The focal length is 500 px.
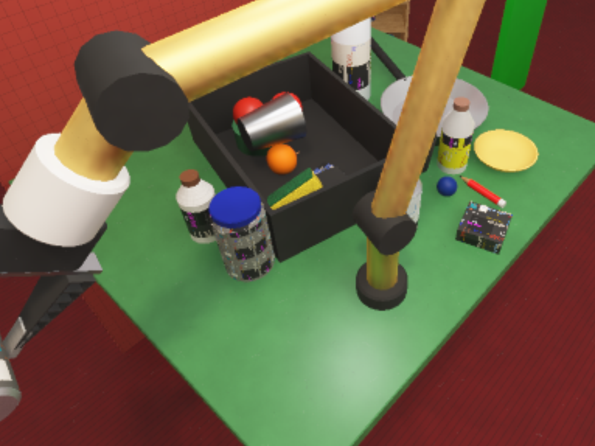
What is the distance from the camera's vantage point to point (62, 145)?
1.307ft

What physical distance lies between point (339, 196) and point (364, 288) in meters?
0.162

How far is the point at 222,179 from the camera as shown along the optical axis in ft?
3.339

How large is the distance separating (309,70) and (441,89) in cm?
64.4

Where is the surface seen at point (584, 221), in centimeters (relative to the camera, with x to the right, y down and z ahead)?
(108.2, -0.3, 176.8)

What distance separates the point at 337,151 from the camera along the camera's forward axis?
41.76 inches

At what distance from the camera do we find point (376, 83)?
1.226 meters

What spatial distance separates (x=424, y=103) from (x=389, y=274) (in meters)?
0.292

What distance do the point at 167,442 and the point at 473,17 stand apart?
134.1 cm

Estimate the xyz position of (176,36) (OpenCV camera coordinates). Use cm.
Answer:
(-8.9, -13.9, 38.5)

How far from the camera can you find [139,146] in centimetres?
38.8

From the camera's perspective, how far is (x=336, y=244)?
89.7 cm

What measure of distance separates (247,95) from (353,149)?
0.260 m

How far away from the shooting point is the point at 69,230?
420 millimetres

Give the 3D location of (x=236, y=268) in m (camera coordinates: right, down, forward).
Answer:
(-0.093, 0.071, 0.832)

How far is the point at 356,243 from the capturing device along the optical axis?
89.5cm

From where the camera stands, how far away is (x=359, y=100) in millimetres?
987
